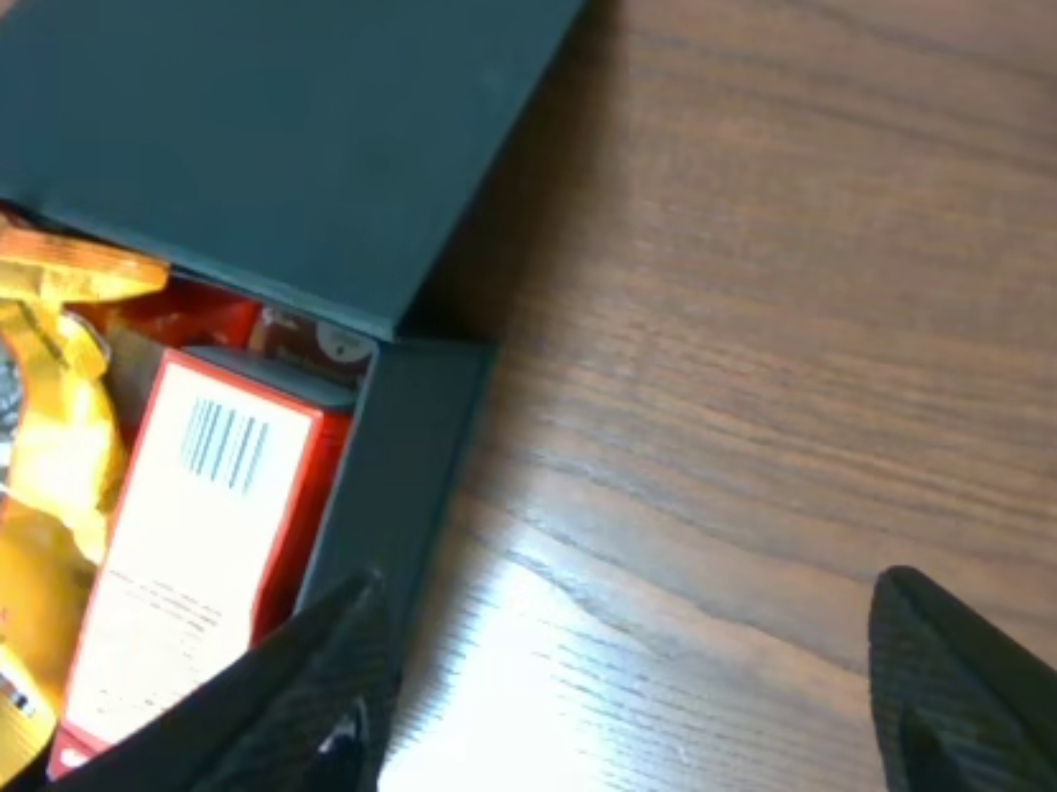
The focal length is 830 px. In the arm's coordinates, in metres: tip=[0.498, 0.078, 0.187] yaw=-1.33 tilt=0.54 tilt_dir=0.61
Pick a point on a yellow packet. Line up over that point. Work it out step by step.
Yellow packet: pixel (8, 261)
Where the gripper would land: (743, 470)
Gap right in the image ≈ -0.221 m
Gap up in the image ≈ 0.067 m
Image right, in the arm's axes = (cos(yaw), sin(yaw)) = (cos(-1.33), sin(-1.33)) = (0.238, -0.971)
Image up, in the arm's axes = (-sin(yaw), cos(yaw)) = (0.971, 0.238)
Move = gap right × image right + gap up × image up = -0.221 × (0.238, -0.971) + 0.067 × (0.971, 0.238) = (0.012, 0.231) m
Goal = tip + move = (0.498, 0.078) + (0.012, 0.231) = (0.510, 0.309) m
Distance to move = √(0.012² + 0.231²) = 0.231 m
Lined up to begin with (within 0.02 m)? 0.231 ≥ 0.02, so no
